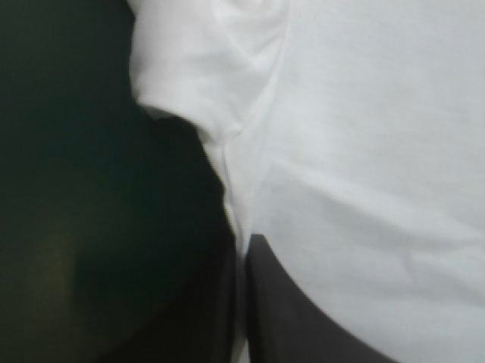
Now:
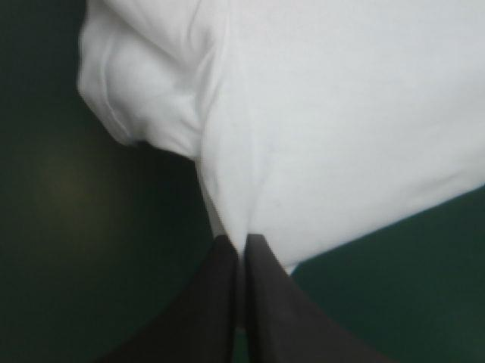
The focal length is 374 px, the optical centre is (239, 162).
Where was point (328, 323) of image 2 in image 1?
on the gripper
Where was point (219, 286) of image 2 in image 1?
on the gripper
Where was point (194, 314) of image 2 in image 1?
on the gripper
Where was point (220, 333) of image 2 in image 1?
on the gripper
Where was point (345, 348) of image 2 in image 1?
on the gripper
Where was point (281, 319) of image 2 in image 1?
on the gripper
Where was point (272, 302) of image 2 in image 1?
on the gripper
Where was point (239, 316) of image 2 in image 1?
on the gripper
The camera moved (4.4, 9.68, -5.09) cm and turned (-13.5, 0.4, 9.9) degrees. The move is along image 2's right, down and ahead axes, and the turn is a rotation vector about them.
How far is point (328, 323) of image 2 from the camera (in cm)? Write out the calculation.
In image 1: it moves with the camera, so can't triangulate
Depth by eye ≈ 7.1 cm
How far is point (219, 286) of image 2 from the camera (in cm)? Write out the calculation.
In image 1: it moves with the camera, so can't triangulate
Depth by eye ≈ 8.5 cm
